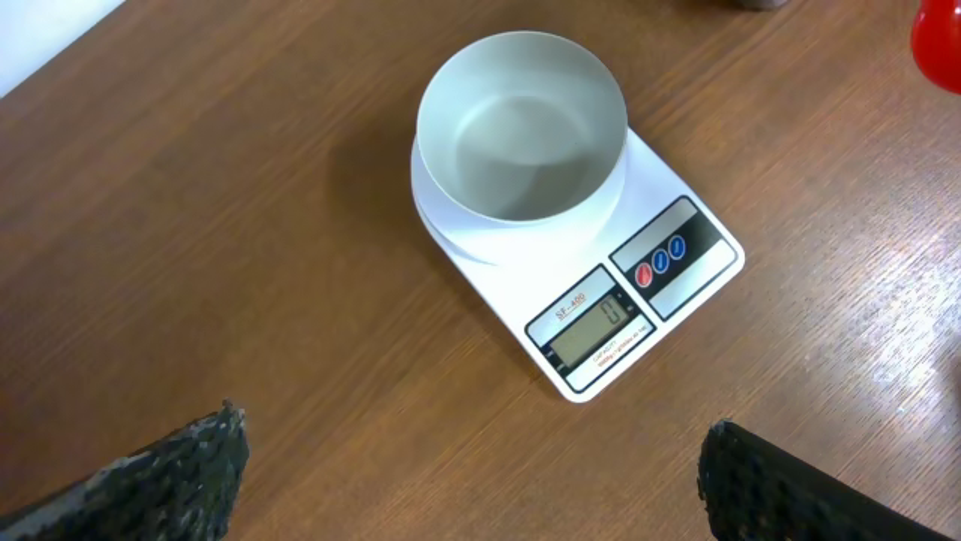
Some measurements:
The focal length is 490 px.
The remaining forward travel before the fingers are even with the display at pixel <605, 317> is 7.9 inches.
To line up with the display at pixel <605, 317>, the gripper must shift right.
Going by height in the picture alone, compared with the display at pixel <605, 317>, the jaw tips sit lower.
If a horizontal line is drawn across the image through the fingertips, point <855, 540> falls below it.
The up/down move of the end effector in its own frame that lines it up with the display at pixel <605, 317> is 3.7 inches down.
